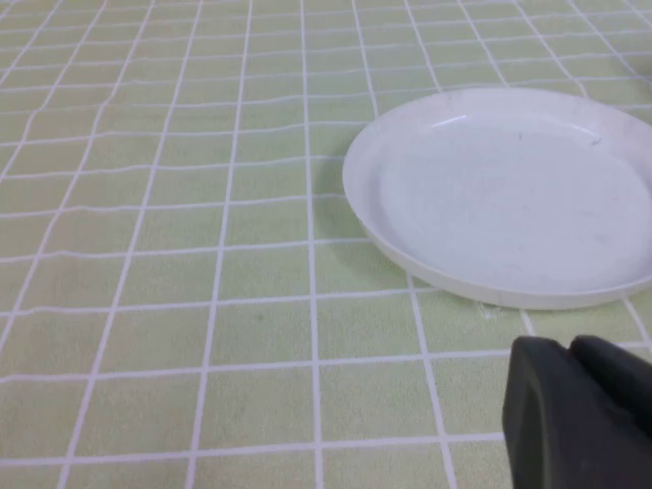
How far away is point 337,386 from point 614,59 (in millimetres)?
363

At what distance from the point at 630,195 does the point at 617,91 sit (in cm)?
12.7

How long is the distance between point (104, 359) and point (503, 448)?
176 mm

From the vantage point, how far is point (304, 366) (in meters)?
0.271

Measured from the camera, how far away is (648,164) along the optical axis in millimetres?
358

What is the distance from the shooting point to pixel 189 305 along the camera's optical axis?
30.4cm

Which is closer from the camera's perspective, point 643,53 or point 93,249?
point 93,249

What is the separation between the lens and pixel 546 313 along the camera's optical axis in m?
0.285

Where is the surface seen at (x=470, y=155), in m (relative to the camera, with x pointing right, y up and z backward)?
(0.091, 0.060, -0.381)

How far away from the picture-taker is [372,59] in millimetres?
496

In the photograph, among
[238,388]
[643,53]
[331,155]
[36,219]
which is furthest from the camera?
[643,53]

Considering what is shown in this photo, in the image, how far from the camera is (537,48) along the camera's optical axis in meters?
0.494

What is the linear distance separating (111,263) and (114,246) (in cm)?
1.4

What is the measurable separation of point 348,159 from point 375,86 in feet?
0.420

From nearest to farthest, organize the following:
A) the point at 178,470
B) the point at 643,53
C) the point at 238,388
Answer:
the point at 178,470 → the point at 238,388 → the point at 643,53

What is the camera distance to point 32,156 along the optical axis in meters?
0.413

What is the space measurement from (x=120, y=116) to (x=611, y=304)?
1.131 feet

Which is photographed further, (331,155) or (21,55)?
(21,55)

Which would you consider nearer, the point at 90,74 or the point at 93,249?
the point at 93,249

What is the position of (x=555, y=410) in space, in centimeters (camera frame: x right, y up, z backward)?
(3.2, -2.1, -8.4)

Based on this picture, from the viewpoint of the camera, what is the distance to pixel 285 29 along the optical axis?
55.1 centimetres

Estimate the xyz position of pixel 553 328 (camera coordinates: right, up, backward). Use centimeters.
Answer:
(10.4, -3.4, -27.8)

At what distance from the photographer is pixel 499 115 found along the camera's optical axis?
405 mm
